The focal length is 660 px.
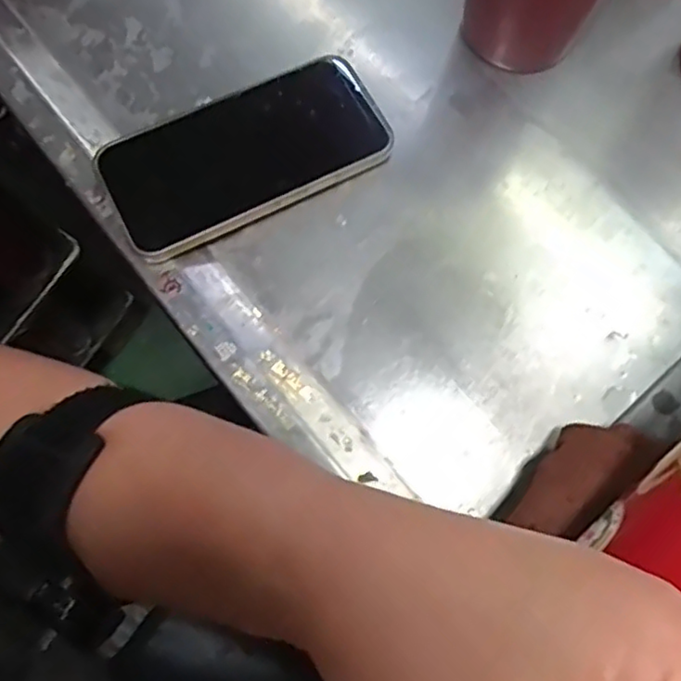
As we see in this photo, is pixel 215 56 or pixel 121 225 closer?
pixel 121 225

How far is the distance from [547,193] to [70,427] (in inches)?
11.02

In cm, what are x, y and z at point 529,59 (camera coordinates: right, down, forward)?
(11.6, -17.2, 38.7)

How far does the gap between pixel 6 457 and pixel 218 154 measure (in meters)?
0.204

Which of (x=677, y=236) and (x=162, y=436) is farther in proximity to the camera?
(x=677, y=236)

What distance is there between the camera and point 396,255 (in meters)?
0.359

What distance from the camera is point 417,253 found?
360 mm

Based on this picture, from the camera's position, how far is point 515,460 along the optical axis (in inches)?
13.21

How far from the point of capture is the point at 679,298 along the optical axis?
0.356 m

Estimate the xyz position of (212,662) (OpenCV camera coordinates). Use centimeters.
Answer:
(-6.4, 16.1, 34.5)

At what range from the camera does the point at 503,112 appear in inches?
15.17

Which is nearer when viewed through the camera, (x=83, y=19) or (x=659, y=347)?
(x=659, y=347)

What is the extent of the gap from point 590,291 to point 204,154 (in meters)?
0.225

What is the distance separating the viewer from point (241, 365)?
339 mm

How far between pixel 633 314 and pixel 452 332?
0.099m

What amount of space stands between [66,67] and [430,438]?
301 mm

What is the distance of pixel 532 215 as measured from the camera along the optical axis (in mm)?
364

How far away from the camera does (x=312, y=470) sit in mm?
179

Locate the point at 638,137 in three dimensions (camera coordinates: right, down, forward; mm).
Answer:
(180, -123, 385)

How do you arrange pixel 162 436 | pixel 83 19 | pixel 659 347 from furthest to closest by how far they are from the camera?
pixel 83 19
pixel 659 347
pixel 162 436

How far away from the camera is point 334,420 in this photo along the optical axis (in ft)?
1.100

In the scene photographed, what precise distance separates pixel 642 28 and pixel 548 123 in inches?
3.74

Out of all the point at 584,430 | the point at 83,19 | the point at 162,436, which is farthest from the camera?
the point at 83,19
